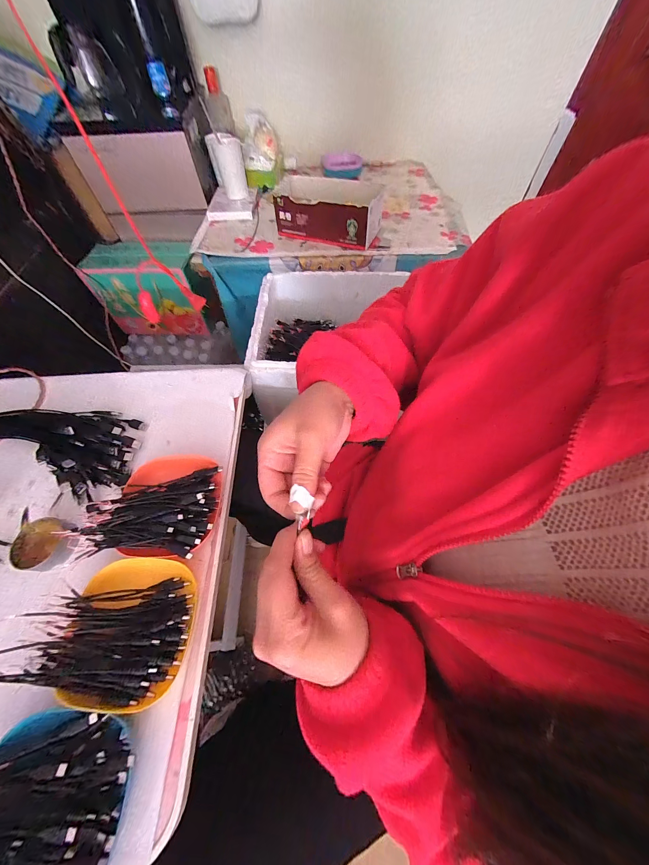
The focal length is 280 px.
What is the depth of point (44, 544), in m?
0.36
